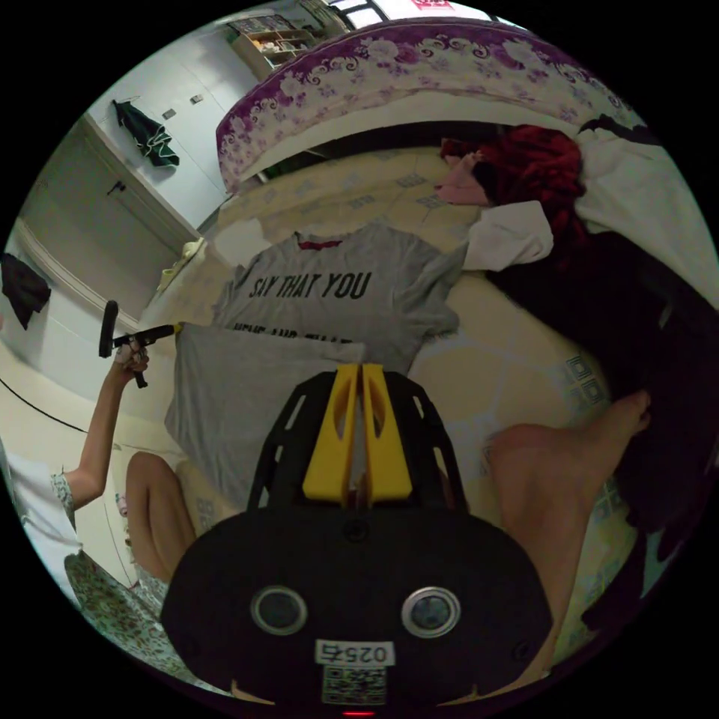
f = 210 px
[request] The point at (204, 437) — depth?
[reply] I'd say 33.7 cm.
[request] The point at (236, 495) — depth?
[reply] I'd say 27.5 cm.
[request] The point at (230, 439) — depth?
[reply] I'd say 31.2 cm.
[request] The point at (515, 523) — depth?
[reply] I'd say 11.9 cm.
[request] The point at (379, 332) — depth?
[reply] I'd say 30.0 cm.
